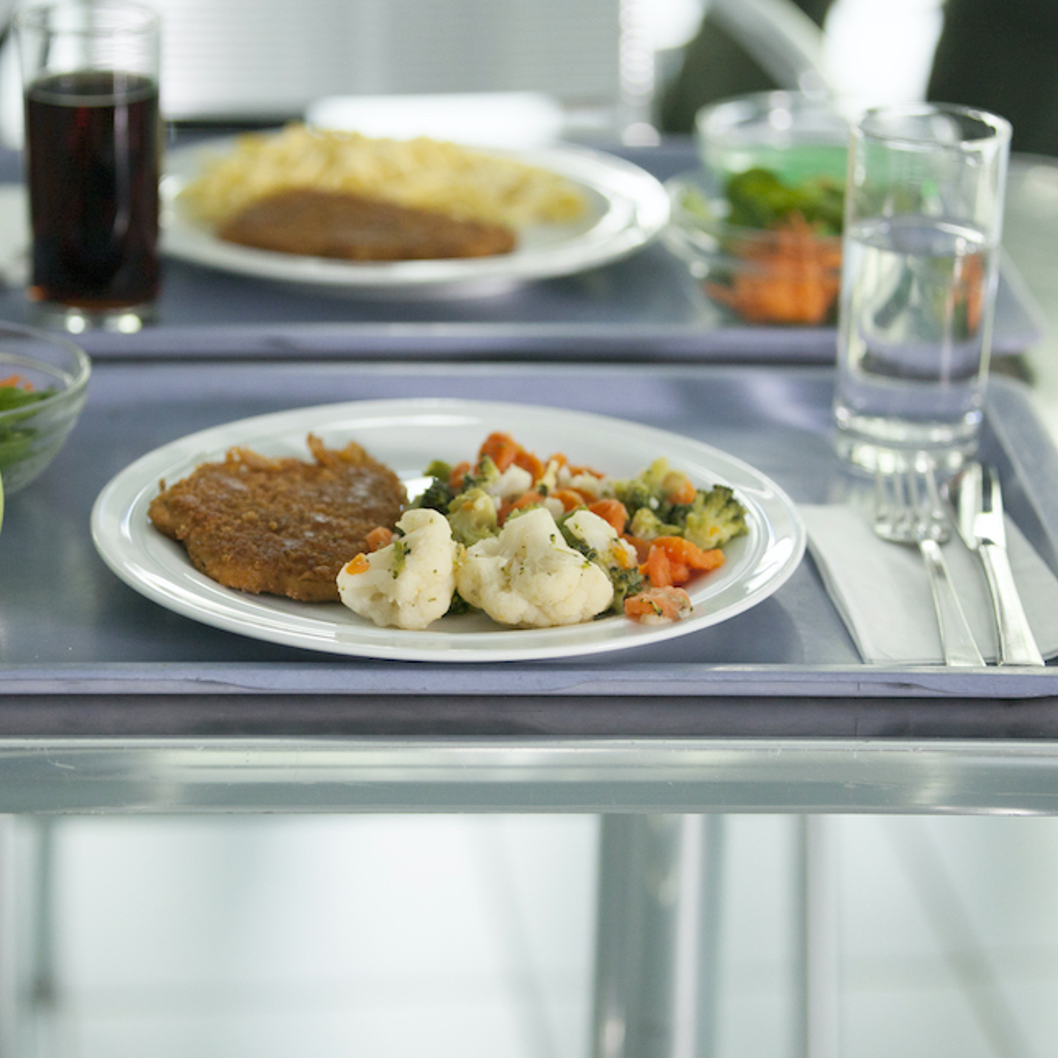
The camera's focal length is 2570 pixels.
Does the glass of water located at 917,282 or the cafeteria tray located at 150,648 sit farther from the camera? Answer: The glass of water lies farther out.
Does the spot at 68,599 or the white plate with rice located at 537,253 sit farther from the camera? Answer: The white plate with rice located at 537,253 lies farther out.
How far away does the glass of dark drink located at 92,159 sit from the point where this was shot? Round it. Answer: Approximately 114 cm.
What's the straight distance from the spot at 506,282 over to the cafeteria tray located at 150,648? Round it. Answer: It's about 39 cm.
Estimate the distance that separates the glass of dark drink located at 92,159 and the glass of water located at 917,282. Round it. Answer: Roughly 37 cm.
